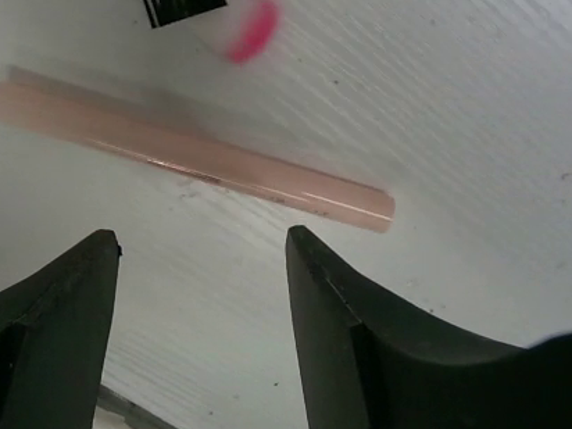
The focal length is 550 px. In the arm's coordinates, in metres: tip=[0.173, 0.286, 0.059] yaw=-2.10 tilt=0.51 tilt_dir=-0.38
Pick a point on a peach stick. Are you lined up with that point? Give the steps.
Peach stick: pixel (190, 150)
Going straight down, the gripper lands at: (214, 188)
Gap right in the picture ≈ -0.006 m
Gap up in the picture ≈ 0.015 m
Picture right, in the arm's axes = (cos(yaw), sin(yaw)) = (cos(-2.10), sin(-2.10)) = (-0.505, -0.863)
Picture up, in the arm's axes = (-sin(yaw), cos(yaw)) = (0.863, -0.505)
Move = gap right × picture right + gap up × picture up = -0.006 × (-0.505, -0.863) + 0.015 × (0.863, -0.505) = (0.016, -0.002) m
Goal = tip + move = (0.173, 0.286) + (0.016, -0.002) = (0.189, 0.284) m
Length of the move = √(0.016² + (-0.002)²) = 0.016 m
Lined up (within 0.02 m)? 0.016 < 0.02, so yes
